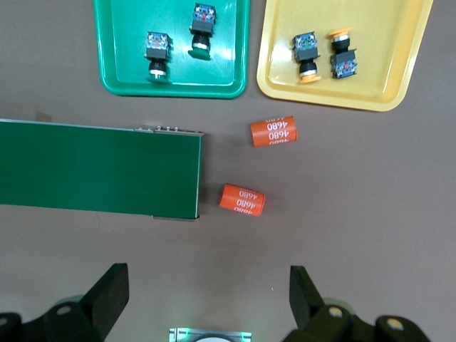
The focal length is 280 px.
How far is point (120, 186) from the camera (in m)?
0.478
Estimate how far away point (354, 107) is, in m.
0.491
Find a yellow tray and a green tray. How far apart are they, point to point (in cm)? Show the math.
Yellow tray: at (387, 32), depth ≈ 47.6 cm
Green tray: at (124, 21), depth ≈ 47.1 cm
Difference across the image ≈ 45.7 cm
Depth difference = 47.6 - 47.1 = 0.5 cm
Total distance = sqrt(difference across the image^2 + depth difference^2) = sqrt(45.7^2 + 0.5^2) = 45.7 cm
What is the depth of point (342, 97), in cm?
48.9
